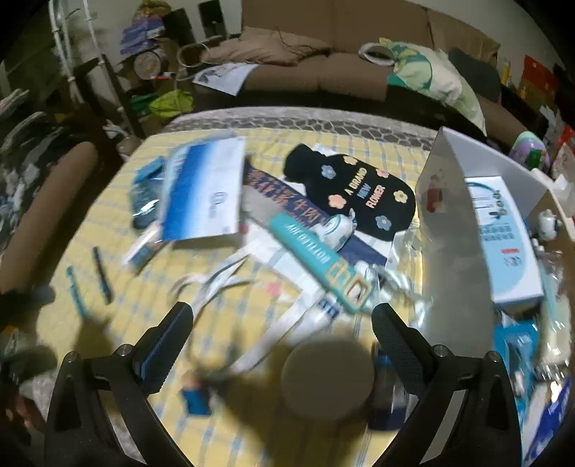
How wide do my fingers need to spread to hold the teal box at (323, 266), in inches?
About 1.2 in, judging by the image.

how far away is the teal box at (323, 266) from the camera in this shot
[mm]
Estimated at 197 mm.

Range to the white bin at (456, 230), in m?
About 0.144 m from the camera.

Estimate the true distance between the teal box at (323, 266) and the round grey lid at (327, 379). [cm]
It comes to 10.0 cm.

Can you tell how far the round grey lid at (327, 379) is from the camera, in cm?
The depth is 15.0 cm.

